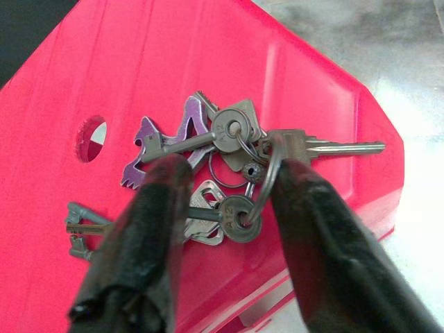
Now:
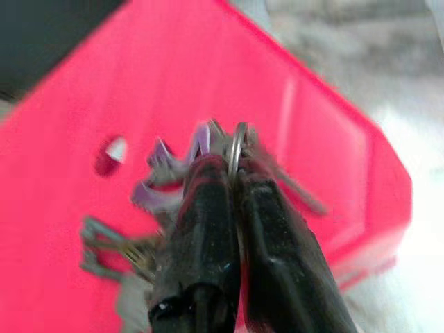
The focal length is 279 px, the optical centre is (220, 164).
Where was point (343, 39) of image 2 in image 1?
[334, 8]
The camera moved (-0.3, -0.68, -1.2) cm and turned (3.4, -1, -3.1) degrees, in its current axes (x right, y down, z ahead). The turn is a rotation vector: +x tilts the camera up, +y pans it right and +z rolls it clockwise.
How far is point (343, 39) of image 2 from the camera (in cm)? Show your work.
Match in image 1: (334, 8)
Lens distortion: small
With the camera's turn undone = (334, 8) rotated by (-3.4, 1, 3.1) degrees = (344, 34)
Disparity in y = 34 - 39 = -5 px, too small to triangulate
Depth by eye: about 65.1 cm
